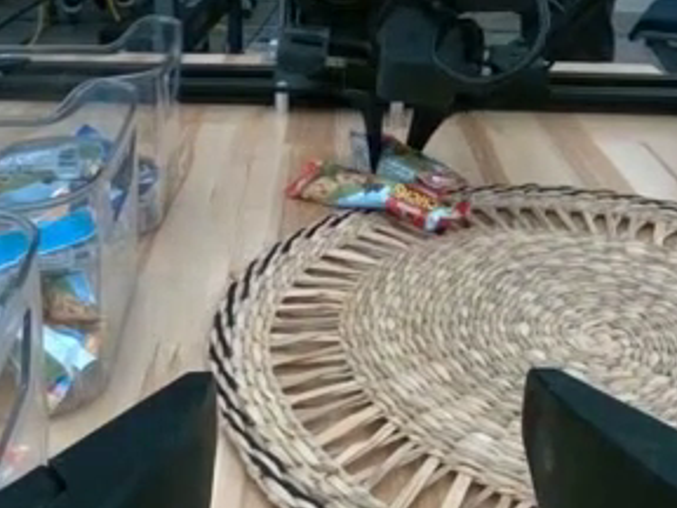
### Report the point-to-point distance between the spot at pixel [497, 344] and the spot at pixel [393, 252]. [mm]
103 mm

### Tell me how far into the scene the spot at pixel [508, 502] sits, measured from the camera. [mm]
292 mm

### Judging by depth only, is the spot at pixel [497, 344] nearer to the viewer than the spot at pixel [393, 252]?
yes

